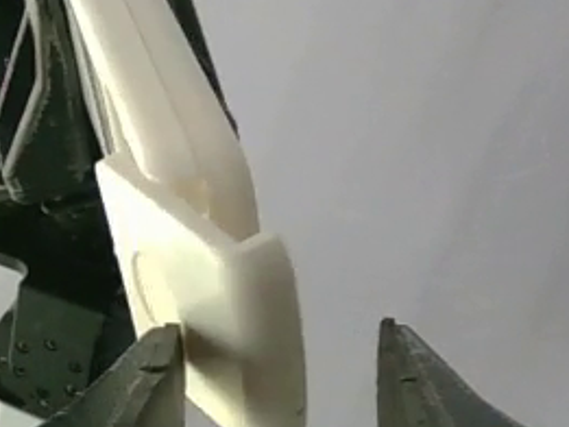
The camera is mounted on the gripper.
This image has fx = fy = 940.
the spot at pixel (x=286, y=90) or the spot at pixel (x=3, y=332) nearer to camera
spot at pixel (x=3, y=332)
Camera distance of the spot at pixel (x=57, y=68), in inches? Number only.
8.9
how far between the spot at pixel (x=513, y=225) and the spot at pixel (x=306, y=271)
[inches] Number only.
6.6
